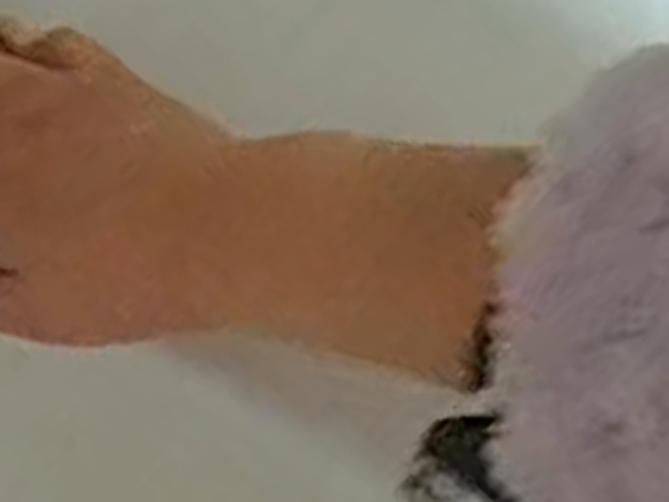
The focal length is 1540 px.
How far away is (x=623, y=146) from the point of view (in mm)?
339

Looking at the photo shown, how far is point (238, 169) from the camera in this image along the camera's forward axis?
1.432 ft

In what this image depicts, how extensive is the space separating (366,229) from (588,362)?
113 millimetres

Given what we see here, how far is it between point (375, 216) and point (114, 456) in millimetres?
145

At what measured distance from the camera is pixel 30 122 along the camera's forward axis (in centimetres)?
44.9

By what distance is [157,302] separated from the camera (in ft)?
1.47

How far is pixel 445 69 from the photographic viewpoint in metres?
0.54

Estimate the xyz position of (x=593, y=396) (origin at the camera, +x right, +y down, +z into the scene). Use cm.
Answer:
(5.3, 3.0, 32.9)

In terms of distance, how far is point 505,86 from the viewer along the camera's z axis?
20.98 inches

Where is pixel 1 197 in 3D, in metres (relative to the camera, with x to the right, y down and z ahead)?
(-0.099, -0.016, 0.449)

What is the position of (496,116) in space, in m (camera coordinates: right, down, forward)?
(0.054, -0.046, 0.534)

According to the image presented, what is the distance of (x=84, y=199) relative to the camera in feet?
1.46

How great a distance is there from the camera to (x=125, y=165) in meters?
0.44

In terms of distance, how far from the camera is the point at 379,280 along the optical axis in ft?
1.41
